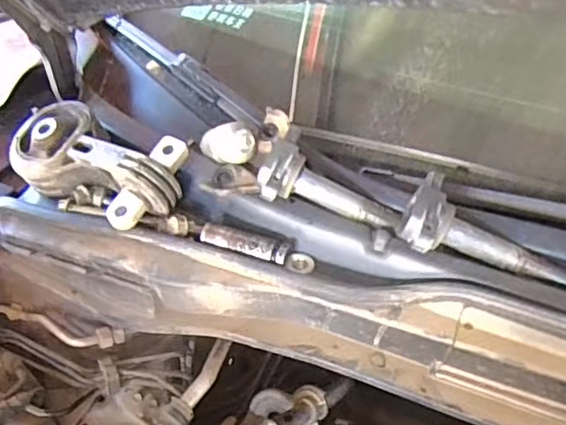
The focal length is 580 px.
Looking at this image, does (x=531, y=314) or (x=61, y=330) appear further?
(x=61, y=330)

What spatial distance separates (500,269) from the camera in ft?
1.582

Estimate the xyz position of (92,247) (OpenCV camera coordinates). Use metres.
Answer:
(-0.183, 0.035, 0.547)

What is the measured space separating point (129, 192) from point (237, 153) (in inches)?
4.20

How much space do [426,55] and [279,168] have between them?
0.746ft

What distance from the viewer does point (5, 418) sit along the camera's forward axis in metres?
0.486

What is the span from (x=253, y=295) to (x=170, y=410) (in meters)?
0.142

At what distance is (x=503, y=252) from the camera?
1.581 feet

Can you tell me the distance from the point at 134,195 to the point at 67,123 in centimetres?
12.3

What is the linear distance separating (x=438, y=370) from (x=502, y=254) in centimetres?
11.1

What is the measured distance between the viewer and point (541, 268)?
0.486 meters

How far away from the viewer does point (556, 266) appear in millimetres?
492

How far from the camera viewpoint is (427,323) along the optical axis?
0.483 meters

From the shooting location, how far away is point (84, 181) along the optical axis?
22.96 inches

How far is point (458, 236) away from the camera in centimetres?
48.5

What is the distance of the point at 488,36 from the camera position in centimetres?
62.8

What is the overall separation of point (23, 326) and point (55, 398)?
3.36 inches

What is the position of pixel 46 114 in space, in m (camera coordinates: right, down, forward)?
(-0.244, -0.099, 0.600)

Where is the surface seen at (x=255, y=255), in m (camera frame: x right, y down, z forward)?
(-0.025, 0.039, 0.502)
